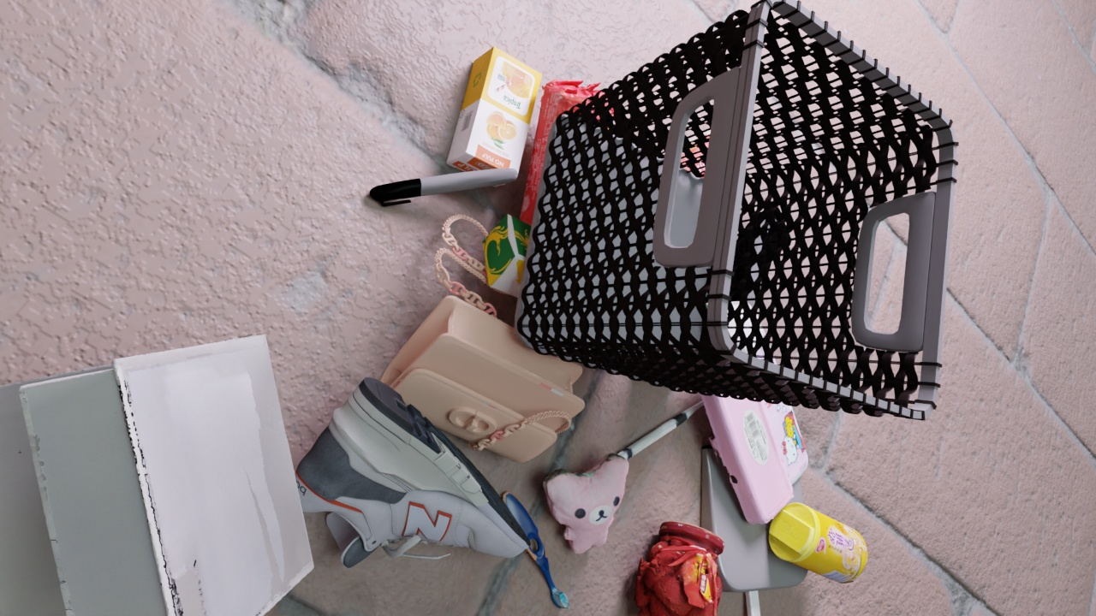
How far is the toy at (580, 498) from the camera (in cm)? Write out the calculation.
Edges: (545, 496), (629, 467)
True size across the view ≈ 8.8 cm
Size in the image = √((629 − 545)² + (496 − 467)²) = 89 px
Focal length ≈ 790 px
Distance from the camera = focal length × true size / size in the image = 790 × 8.8 / 89 = 78.1 cm
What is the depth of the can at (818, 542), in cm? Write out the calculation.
Edges: (769, 523), (867, 562)
True size across the view ≈ 12.3 cm
Size in the image = √((867 − 769)² + (562 − 523)²) = 105 px
Distance from the camera = focal length × true size / size in the image = 790 × 12.3 / 105 = 92.5 cm
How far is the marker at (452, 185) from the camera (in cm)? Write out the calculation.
Edges: (370, 197), (517, 173)
True size across the view ≈ 13.7 cm
Size in the image = √((517 − 370)² + (197 − 173)²) = 149 px
Distance from the camera = focal length × true size / size in the image = 790 × 13.7 / 149 = 72.6 cm
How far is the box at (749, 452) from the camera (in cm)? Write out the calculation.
Edges: (720, 396), (764, 524)
True size across the view ≈ 15.9 cm
Size in the image = √((764 − 720)² + (524 − 396)²) = 135 px
Distance from the camera = focal length × true size / size in the image = 790 × 15.9 / 135 = 93.0 cm
